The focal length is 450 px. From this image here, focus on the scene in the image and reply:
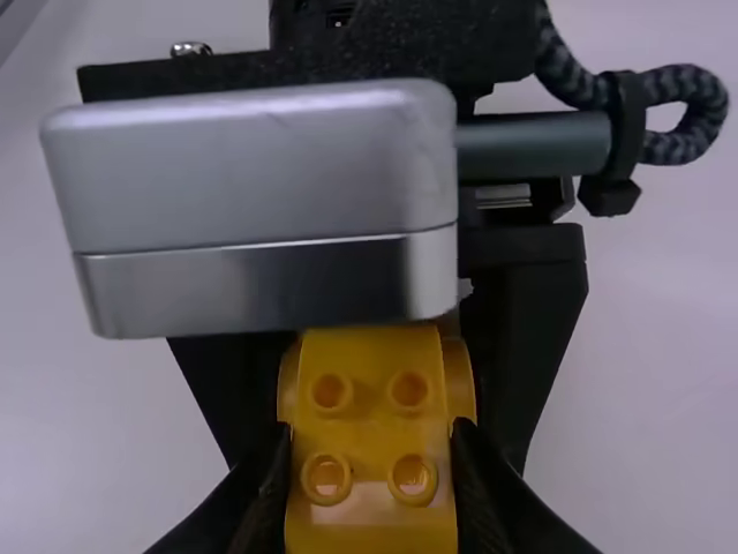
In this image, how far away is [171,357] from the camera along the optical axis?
16.6 cm

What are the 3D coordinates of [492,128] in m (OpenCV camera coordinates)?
(0.021, -0.027, 0.079)

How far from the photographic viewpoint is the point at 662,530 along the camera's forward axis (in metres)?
0.127

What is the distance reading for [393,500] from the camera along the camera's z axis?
62mm

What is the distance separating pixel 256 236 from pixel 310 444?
0.046 metres

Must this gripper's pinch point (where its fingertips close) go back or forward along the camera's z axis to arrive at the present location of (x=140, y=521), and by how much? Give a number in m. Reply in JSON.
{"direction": "forward", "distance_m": 0.044}

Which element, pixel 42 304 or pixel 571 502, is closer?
pixel 571 502

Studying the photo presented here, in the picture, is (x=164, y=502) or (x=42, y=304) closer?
(x=164, y=502)

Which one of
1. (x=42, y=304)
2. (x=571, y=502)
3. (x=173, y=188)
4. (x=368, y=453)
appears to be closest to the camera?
(x=173, y=188)

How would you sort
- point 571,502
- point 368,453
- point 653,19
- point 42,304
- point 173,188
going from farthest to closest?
point 653,19 > point 42,304 > point 571,502 > point 368,453 > point 173,188

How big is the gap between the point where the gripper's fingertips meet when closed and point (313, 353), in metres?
0.024

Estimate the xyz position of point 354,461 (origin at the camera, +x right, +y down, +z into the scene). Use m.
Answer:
(-0.003, 0.029, 0.074)

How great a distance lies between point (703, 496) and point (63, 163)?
0.571ft

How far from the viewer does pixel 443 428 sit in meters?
0.089

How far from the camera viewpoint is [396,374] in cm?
9.3

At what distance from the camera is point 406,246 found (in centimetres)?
6.7

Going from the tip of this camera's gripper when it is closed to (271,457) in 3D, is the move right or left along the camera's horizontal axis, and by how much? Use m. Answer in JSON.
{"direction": "left", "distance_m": 0.018}

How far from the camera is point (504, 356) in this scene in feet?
0.336

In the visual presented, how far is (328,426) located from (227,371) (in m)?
0.030

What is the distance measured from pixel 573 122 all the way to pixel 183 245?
67 mm

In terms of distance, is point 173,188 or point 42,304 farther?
point 42,304

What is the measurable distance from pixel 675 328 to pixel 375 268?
14.0cm

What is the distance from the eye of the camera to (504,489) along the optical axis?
0.069 meters

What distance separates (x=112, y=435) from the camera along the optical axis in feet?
0.503

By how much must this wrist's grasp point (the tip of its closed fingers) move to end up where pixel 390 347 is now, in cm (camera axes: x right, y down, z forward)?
(0.4, -2.1, 0.3)

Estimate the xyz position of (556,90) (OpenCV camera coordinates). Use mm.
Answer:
(32, -33, 78)

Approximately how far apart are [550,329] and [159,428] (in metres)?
0.130
